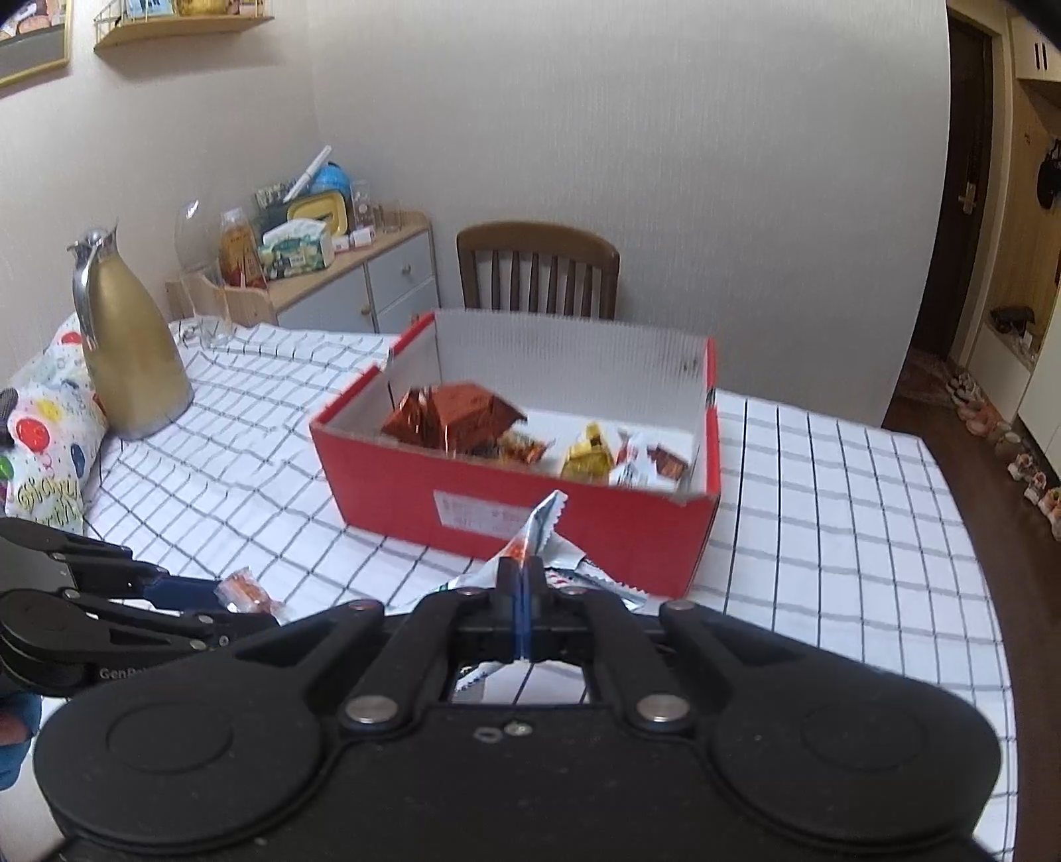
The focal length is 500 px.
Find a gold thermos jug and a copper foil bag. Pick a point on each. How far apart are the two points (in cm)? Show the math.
Gold thermos jug: at (129, 351), depth ≈ 47.5 cm
Copper foil bag: at (450, 414), depth ≈ 35.1 cm
Offset across the image ≈ 45.8 cm
Depth offset = 47.5 - 35.1 = 12.4 cm
Total distance = sqrt(offset across the image^2 + depth offset^2) = sqrt(45.8^2 + 12.4^2) = 47.4 cm
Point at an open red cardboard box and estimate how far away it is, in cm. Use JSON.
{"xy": [412, 483], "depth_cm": 32.8}
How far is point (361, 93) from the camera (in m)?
1.012
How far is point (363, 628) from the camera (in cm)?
8.2
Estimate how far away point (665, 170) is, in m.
0.944
